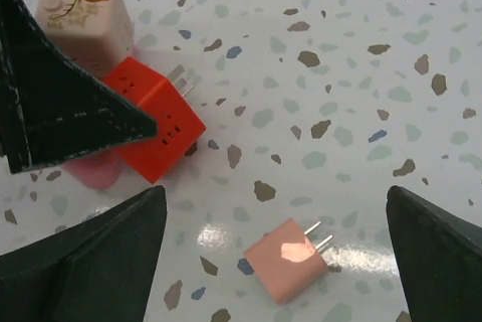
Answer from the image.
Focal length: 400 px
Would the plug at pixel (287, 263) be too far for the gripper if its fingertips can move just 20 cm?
no

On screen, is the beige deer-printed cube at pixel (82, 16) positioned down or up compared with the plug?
up

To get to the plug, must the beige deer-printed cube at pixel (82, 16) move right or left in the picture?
right

